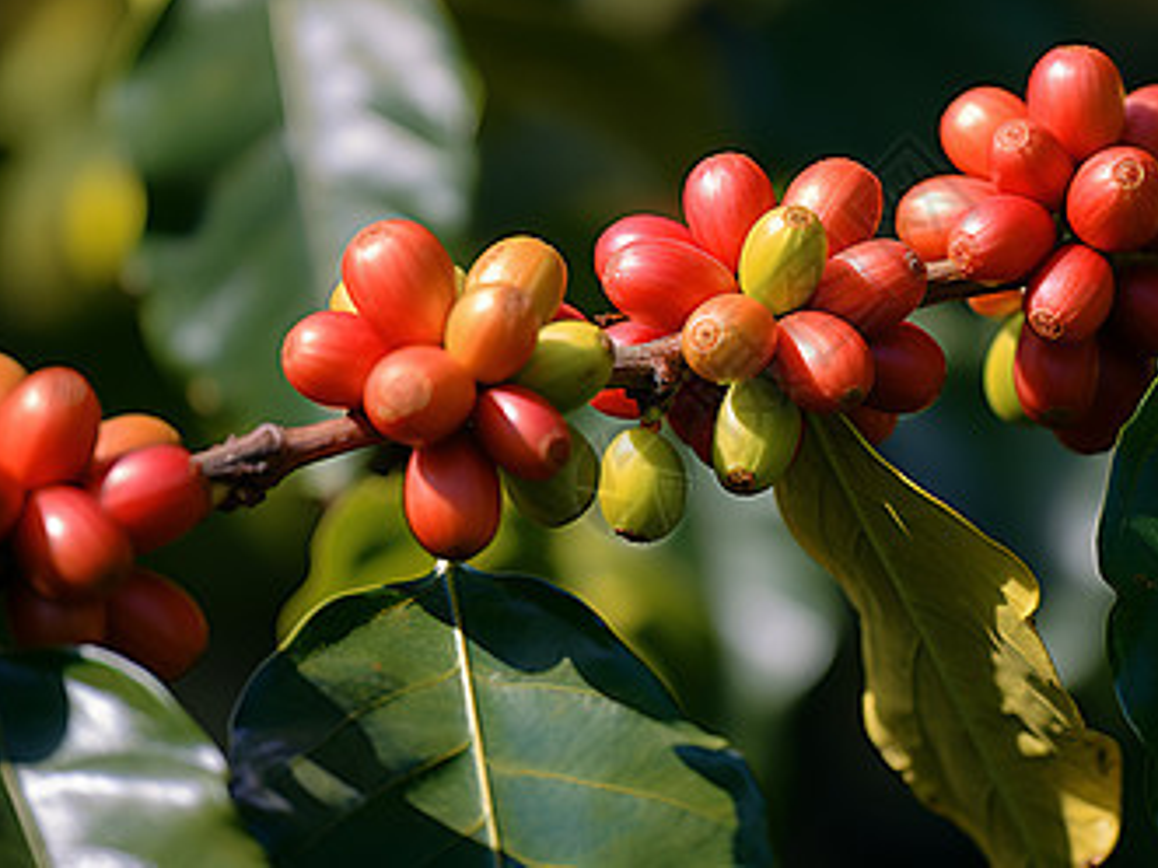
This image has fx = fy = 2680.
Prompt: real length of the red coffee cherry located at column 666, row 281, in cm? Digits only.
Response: 1.3

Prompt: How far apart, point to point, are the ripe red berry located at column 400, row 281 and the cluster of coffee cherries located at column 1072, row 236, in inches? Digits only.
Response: 3.0

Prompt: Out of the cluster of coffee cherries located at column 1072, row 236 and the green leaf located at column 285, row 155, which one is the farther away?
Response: green leaf

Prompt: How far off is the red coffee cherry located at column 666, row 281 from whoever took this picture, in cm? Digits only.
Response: 27.7

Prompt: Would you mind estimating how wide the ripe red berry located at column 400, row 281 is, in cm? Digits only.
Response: 1.1

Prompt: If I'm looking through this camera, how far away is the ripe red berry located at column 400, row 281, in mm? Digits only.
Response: 271

